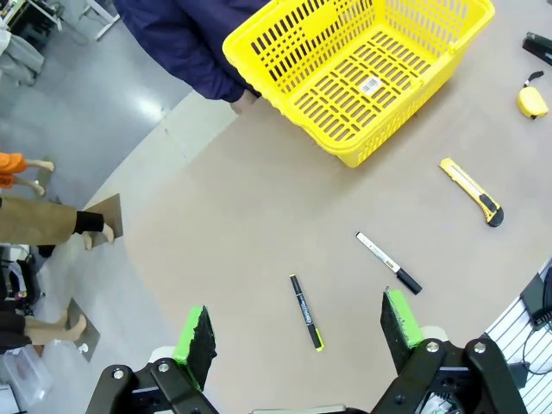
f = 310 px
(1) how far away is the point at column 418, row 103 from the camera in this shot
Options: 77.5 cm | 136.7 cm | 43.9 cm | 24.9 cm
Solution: 43.9 cm
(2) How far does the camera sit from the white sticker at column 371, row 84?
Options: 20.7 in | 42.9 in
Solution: 20.7 in
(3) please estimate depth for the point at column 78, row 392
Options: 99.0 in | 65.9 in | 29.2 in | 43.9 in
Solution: 65.9 in
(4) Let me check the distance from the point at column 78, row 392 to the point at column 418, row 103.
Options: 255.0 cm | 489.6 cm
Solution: 255.0 cm
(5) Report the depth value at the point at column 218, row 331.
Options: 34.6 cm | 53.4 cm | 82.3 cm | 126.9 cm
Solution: 53.4 cm
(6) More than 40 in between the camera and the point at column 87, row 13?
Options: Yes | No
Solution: Yes
